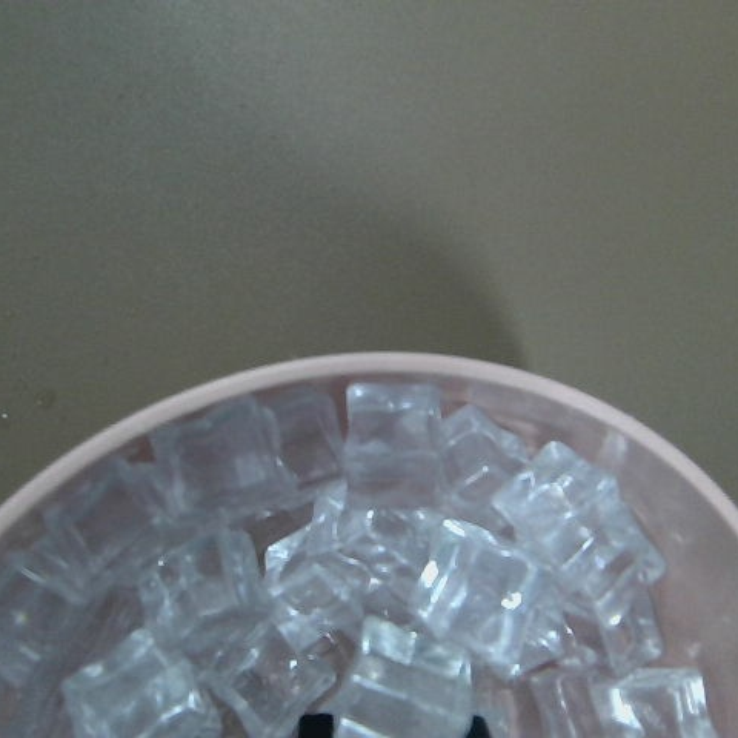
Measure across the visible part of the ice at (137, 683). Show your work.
True size ≈ 3.1 cm
Opposite edges: (63, 683), (196, 683)
Size in pixels = 196 - 63 = 133 px
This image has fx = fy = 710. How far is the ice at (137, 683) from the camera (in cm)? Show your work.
Depth = focal length × true size / size in pixels = 710 × 3.1 / 133 = 16.5 cm
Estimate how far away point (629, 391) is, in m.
0.243
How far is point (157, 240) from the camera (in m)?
0.215
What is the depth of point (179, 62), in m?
0.210
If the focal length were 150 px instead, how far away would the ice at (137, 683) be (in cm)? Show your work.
Depth = focal length × true size / size in pixels = 150 × 3.1 / 133 = 3.5 cm
